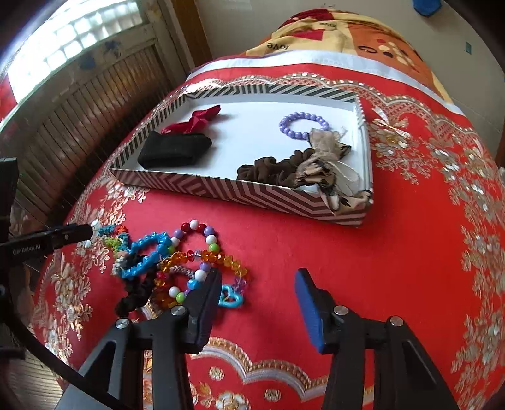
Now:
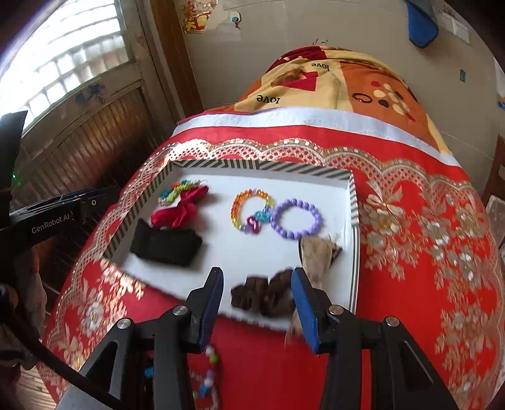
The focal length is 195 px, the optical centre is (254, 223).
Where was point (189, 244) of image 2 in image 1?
[199, 141]
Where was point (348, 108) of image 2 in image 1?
[353, 53]
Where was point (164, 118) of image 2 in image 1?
[176, 73]
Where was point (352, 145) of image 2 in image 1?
[357, 80]
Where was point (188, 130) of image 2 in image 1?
[201, 74]
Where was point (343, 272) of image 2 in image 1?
[354, 163]
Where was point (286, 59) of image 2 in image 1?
[295, 19]
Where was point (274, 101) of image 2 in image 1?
[283, 48]
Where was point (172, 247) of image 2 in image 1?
[181, 145]
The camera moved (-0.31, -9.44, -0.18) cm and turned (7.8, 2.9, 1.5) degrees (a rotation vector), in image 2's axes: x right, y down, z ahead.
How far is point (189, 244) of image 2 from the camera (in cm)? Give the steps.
Match in image 1: (199, 141)
Lens distortion: too large to triangulate
Depth by eye ≈ 23.2 cm
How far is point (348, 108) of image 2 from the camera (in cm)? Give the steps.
Match in image 1: (353, 53)
Lens distortion: too large to triangulate
Depth by eye ≈ 30.3 cm
